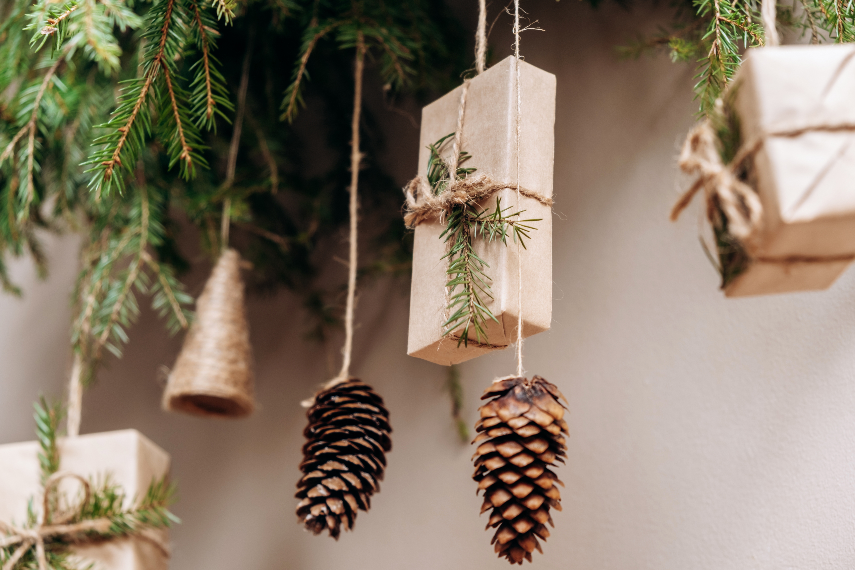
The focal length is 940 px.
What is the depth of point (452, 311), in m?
0.53
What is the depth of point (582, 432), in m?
0.72
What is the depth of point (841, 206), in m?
0.39
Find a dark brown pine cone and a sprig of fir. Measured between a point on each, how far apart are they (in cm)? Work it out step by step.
Dark brown pine cone: at (520, 461), depth ≈ 48.8 cm
Sprig of fir: at (465, 254), depth ≈ 52.5 cm
Gap across the image ≈ 11.2 cm
Depth gap = 52.5 − 48.8 = 3.7 cm
Distance = √(gap across the image² + depth gap²) = √(11.2² + 3.7²) = 11.8 cm
